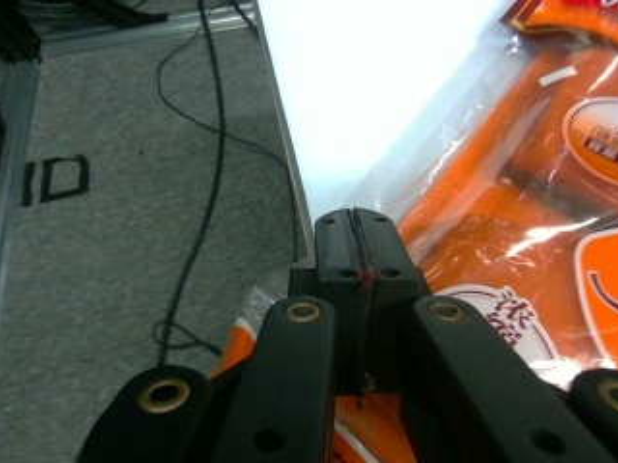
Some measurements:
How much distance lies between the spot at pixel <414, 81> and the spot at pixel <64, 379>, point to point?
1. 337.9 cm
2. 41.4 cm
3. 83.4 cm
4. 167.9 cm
3.
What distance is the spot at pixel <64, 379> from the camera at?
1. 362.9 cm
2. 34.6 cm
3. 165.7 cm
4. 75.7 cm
4.
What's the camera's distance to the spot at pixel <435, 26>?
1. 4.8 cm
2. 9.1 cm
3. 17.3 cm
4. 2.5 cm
3.
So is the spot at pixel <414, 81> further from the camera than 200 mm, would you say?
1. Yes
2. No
2.
